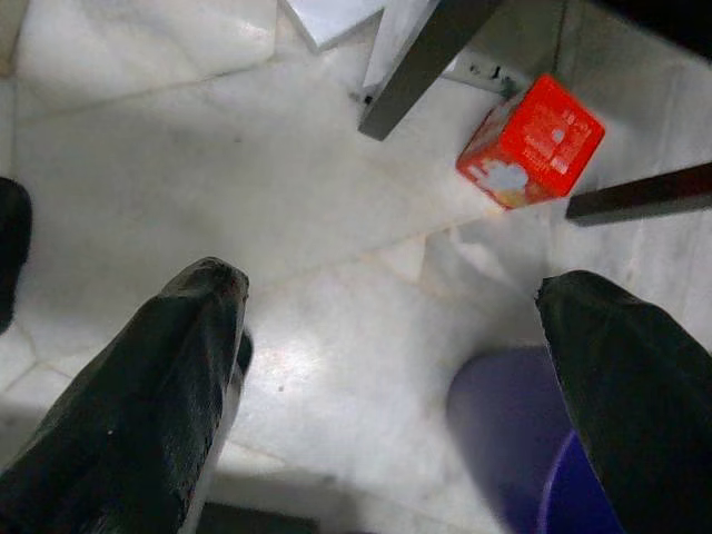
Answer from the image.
- please estimate depth for point (223,216)
[centimeters] Format: JSON
- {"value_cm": 59.6}
- how far away is point (371,108) from the camera in this shot
[centimeters] Format: JSON
- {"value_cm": 53.0}
- i need the depth for point (309,20)
[centimeters] Format: JSON
- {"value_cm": 58.6}
